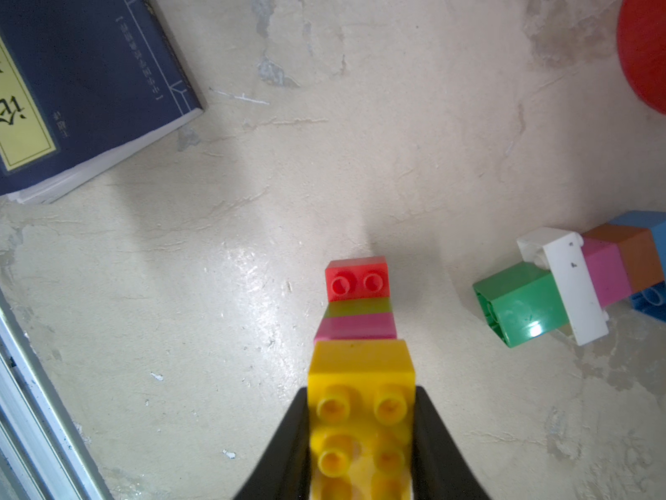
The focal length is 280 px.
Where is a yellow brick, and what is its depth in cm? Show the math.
Pixel: (361, 381)
Endpoints: (310, 420), (412, 420)
Apparent size = 412 - 310 = 102 px
Real size ≈ 2.9 cm
Depth = focal length × real size / apparent size = 280 × 2.9 / 102 = 8.0 cm
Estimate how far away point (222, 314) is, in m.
0.210
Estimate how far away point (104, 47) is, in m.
0.173
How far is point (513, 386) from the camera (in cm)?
21.4
